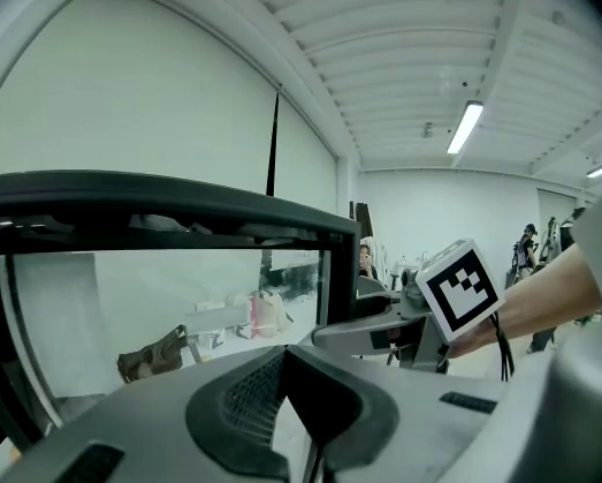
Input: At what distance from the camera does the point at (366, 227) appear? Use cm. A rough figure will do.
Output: 310 cm
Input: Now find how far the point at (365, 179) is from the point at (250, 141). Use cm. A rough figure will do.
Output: 323 cm
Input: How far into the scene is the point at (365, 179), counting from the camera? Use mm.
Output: 3818 mm
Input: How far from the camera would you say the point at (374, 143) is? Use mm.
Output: 3018 mm
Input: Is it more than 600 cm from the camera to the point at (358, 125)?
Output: no
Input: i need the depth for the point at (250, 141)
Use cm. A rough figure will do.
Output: 125 cm
